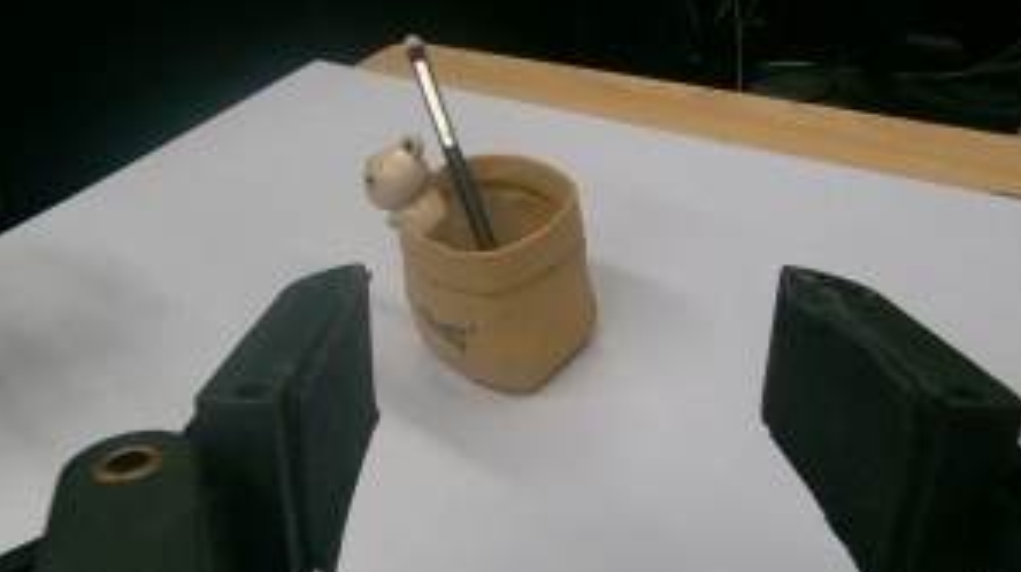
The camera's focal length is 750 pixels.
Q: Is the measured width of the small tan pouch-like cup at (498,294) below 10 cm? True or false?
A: True
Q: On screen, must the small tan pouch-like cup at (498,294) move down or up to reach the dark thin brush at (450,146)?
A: Up
